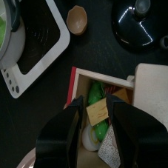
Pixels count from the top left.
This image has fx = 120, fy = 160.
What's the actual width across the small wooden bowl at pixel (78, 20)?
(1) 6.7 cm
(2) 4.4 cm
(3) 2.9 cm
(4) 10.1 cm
2
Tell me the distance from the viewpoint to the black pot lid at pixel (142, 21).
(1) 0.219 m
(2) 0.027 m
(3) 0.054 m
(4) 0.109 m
1
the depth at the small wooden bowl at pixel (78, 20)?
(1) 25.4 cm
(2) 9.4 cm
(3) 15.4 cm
1
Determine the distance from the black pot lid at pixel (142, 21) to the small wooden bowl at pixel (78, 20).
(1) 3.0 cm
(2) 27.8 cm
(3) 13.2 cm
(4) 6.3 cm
3
